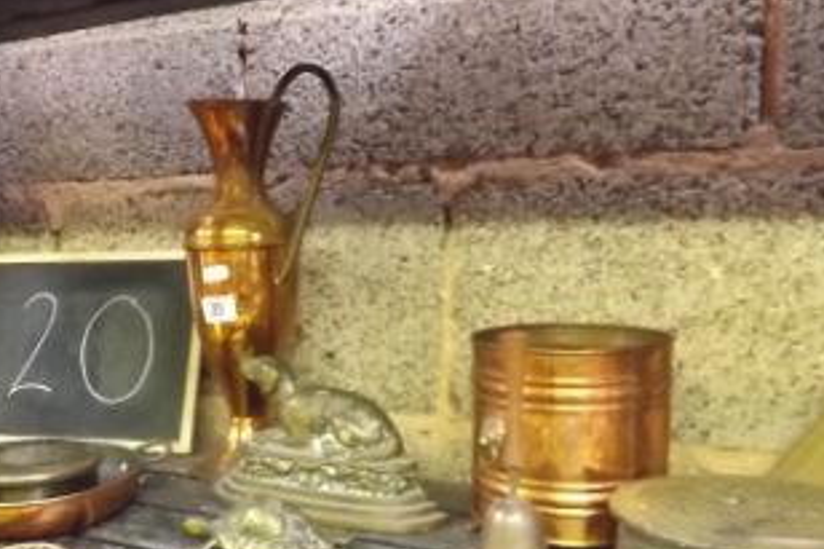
| physically larger of the copper jug with handle, the brass ornament at (327, 459) | copper jug with handle |
| the copper cylindrical canister - width (cm) | 15 |
| the copper cylindrical canister-the copper jug with handle closer to camera | copper cylindrical canister |
